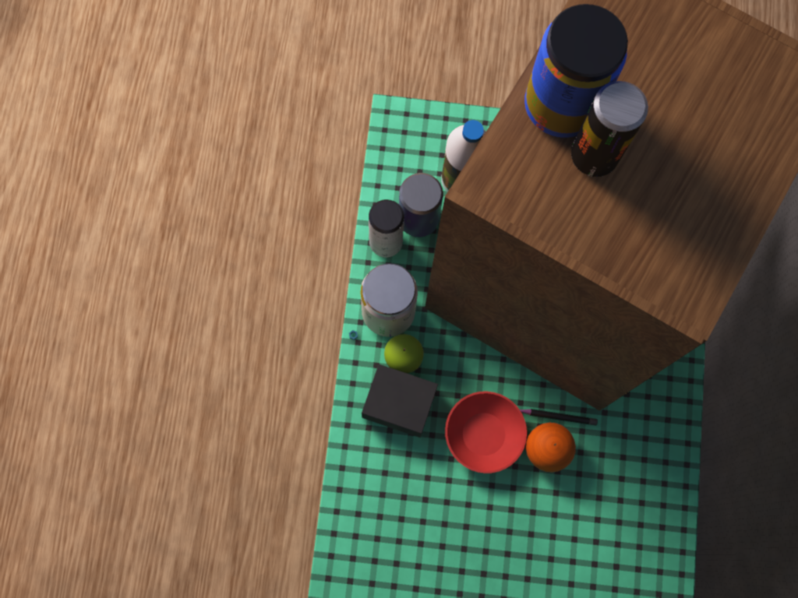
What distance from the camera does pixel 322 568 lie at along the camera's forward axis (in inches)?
60.50

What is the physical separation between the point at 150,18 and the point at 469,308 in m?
1.420

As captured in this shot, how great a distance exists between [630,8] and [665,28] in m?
0.046

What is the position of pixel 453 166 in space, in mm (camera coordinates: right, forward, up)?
(82, 1561, 199)

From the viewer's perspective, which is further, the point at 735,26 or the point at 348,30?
the point at 348,30

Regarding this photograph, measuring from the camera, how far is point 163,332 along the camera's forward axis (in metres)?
2.326

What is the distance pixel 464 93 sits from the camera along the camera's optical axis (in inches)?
97.53

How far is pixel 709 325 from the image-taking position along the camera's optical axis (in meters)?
1.098

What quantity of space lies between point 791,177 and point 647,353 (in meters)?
0.252

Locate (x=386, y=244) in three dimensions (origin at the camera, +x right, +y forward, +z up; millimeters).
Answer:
(-18, 1582, 82)

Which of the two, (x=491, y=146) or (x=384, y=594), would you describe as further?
(x=384, y=594)

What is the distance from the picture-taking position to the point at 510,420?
1.580m

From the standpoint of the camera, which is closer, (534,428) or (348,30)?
(534,428)

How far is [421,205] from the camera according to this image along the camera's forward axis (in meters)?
1.546

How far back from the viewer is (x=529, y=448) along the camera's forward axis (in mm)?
1537

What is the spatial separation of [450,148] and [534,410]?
417 millimetres

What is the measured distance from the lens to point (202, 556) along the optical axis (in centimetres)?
221.2

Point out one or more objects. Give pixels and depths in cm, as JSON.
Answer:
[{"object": "box", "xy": [399, 400], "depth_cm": 154.1}]
